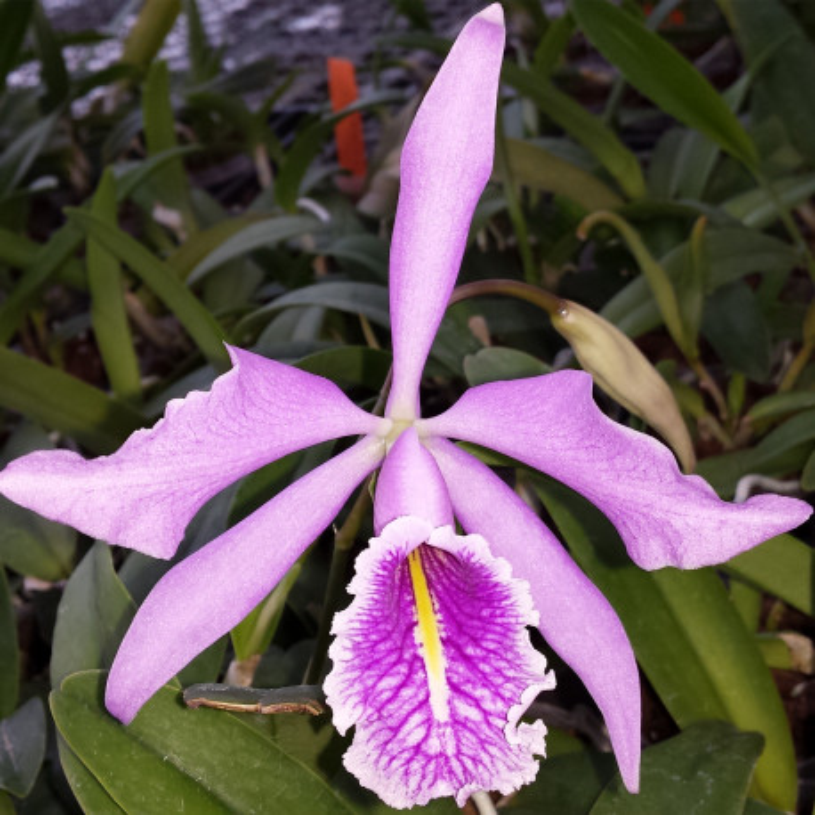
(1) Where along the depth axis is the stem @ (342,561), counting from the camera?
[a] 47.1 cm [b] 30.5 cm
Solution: b
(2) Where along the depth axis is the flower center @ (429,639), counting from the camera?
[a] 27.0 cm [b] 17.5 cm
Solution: a
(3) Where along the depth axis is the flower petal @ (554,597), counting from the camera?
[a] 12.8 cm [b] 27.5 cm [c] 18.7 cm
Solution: b
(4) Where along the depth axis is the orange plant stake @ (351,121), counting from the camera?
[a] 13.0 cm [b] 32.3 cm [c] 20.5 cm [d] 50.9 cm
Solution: d
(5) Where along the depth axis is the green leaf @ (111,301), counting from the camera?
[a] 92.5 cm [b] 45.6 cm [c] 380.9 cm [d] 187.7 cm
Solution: b
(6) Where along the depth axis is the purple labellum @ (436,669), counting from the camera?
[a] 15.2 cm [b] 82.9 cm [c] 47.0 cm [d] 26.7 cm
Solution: d
